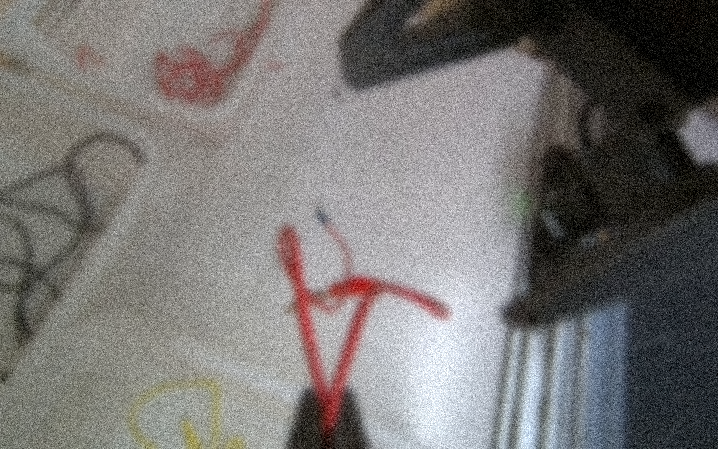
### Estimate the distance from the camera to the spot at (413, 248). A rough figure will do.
16 in.

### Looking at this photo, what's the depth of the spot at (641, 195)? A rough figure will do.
12 in.

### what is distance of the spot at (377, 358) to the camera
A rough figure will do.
14 in.

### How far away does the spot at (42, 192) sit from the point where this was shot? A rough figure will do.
13 in.

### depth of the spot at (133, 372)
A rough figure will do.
11 in.

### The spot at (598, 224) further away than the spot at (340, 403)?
Yep.

